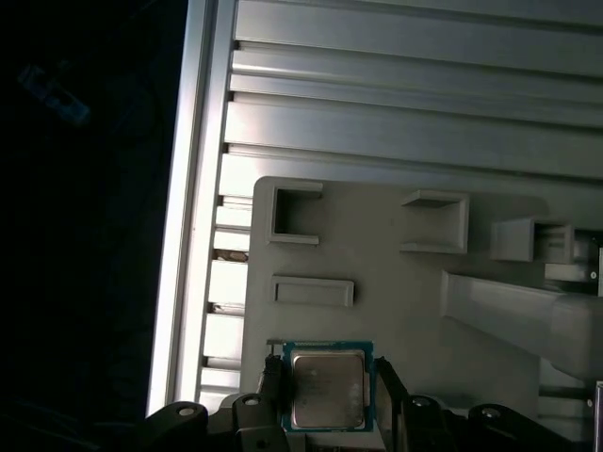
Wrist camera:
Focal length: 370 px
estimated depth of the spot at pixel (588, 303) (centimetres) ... 13.4
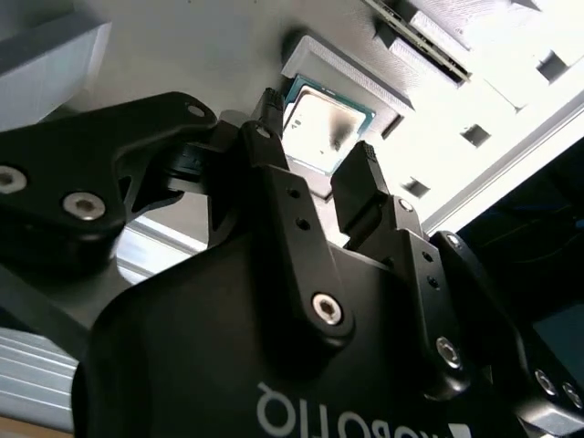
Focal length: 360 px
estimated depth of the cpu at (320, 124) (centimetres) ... 15.6
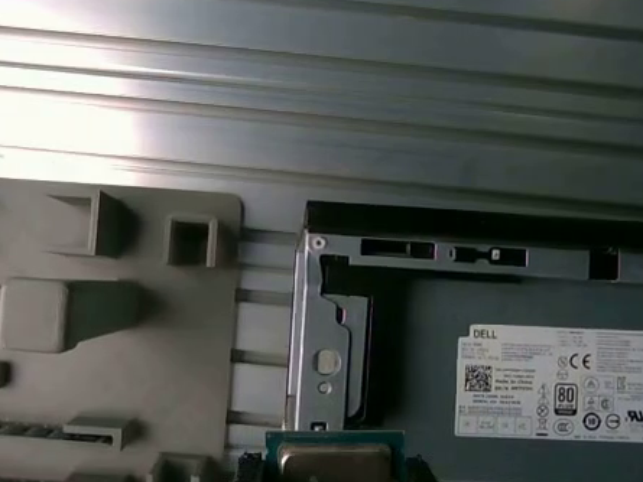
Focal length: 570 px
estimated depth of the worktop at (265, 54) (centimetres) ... 38.3
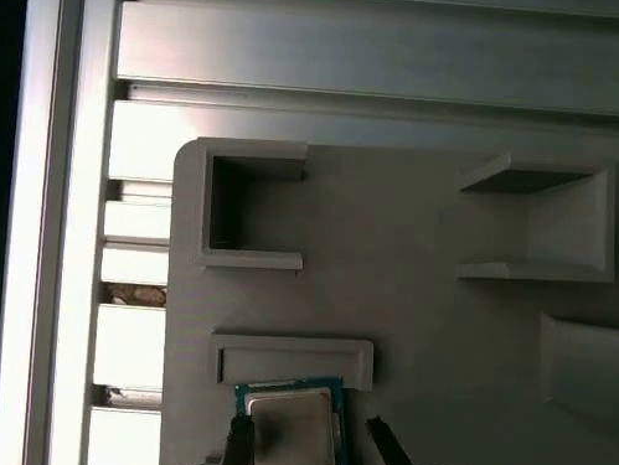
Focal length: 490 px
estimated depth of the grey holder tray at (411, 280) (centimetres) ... 18.6
